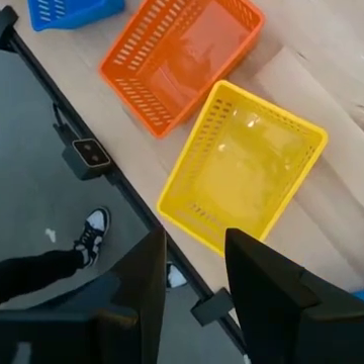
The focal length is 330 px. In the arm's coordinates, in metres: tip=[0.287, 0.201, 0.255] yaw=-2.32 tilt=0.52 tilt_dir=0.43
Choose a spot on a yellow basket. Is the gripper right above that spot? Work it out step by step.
Yellow basket: pixel (245, 177)
Spot straight below the gripper: (297, 166)
Gap right in the image ≈ -0.056 m
Gap up in the image ≈ -0.018 m
Image right, in the arm's axes = (cos(yaw), sin(yaw)) = (cos(-2.32), sin(-2.32)) = (-0.681, -0.732)
Image up, in the arm's axes = (-sin(yaw), cos(yaw)) = (0.732, -0.681)
Move = gap right · image right + gap up · image up = -0.056 · (-0.681, -0.732) + (-0.018) · (0.732, -0.681) = (0.025, 0.053) m
Target = tip + move = (0.287, 0.201) + (0.025, 0.053) = (0.312, 0.254) m
Length of the move = √(0.025² + 0.053²) = 0.059 m
Lined up (within 0.02 m)? 0.059 ≥ 0.02, so no
